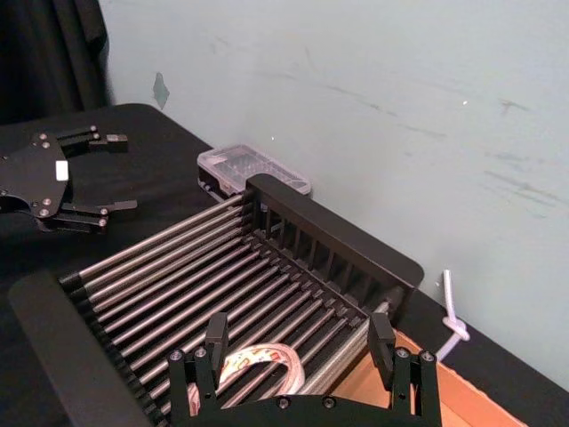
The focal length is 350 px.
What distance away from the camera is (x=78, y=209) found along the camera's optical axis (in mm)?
294

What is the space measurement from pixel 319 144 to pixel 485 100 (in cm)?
19.9

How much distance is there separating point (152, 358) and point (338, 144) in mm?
299

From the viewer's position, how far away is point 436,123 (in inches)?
12.68

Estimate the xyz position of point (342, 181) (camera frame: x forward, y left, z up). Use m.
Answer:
(0.435, -0.070, 0.047)

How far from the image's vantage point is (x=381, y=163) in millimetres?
384

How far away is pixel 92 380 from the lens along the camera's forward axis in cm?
21.1

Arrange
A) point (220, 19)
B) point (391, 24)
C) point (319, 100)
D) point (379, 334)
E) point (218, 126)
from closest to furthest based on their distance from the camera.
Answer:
1. point (379, 334)
2. point (391, 24)
3. point (319, 100)
4. point (220, 19)
5. point (218, 126)

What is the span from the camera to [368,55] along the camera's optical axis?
34.7 cm

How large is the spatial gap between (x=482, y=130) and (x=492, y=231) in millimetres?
94

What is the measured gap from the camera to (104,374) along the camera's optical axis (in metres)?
0.214

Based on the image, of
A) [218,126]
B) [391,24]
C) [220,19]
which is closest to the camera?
[391,24]

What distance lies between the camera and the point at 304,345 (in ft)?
1.084

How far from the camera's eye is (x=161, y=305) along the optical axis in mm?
352

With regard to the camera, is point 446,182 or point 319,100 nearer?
point 446,182

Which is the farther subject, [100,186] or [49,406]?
[100,186]

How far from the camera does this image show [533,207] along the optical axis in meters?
0.289

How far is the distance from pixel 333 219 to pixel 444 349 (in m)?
0.165

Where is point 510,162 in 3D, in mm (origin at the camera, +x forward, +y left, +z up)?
(289, -186, 47)

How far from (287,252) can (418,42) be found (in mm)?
246

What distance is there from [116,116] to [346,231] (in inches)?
23.56

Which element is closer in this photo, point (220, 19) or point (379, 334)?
point (379, 334)

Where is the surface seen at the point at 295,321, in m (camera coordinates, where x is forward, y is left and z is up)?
(0.340, -0.009, -0.100)
